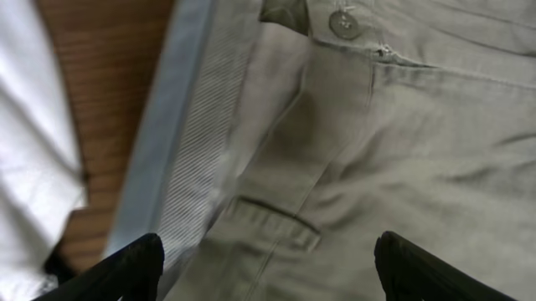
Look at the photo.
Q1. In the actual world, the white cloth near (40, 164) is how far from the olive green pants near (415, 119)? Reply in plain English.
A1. A string stretched from the white cloth near (40, 164) to the olive green pants near (415, 119) would measure 19.6 cm.

